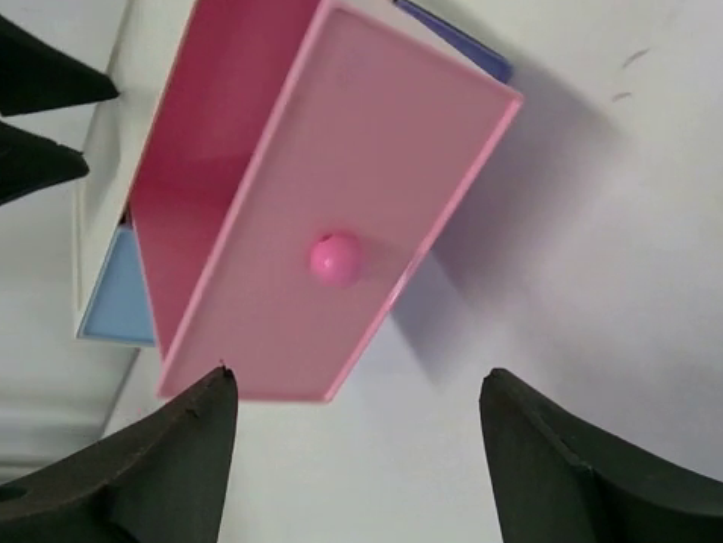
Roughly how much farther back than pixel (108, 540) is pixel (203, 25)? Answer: 188 mm.
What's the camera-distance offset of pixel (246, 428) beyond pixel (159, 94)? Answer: 219 mm.
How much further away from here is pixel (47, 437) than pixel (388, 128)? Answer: 701 mm.
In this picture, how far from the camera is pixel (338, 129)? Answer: 178 mm.
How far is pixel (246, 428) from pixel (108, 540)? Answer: 440 mm.
